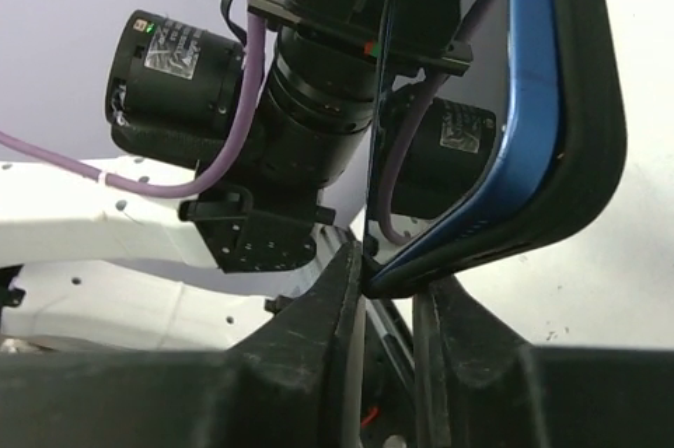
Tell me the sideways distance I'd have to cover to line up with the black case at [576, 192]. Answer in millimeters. Right by 29 millimeters
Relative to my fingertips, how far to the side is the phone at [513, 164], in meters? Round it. Right by 0.02 meters
